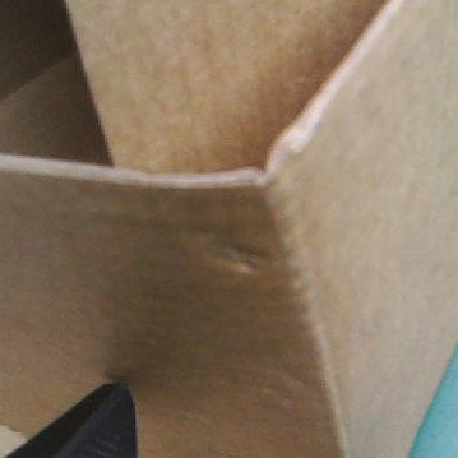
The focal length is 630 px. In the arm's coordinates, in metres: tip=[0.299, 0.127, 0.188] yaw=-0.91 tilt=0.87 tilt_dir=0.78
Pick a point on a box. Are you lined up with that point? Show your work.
Box: pixel (197, 296)
Going straight down, the gripper lands at: (303, 432)
Error right in the picture: about -0.009 m
Error up in the picture: about 0.007 m
Picture right, in the arm's axes = (cos(yaw), sin(yaw)) = (cos(-0.91), sin(-0.91)) = (0.614, -0.790)
Picture up, in the arm's axes = (-sin(yaw), cos(yaw)) = (0.790, 0.614)
Move = error right * picture right + error up * picture up = -0.009 * (0.614, -0.790) + 0.007 * (0.790, 0.614) = (0.000, 0.011) m
Target = tip + move = (0.299, 0.127) + (0.000, 0.011) = (0.299, 0.138) m
Length of the move = sqrt(0.000^2 + 0.011^2) = 0.011 m
Lined up (within 0.02 m)? 0.011 < 0.02, so yes
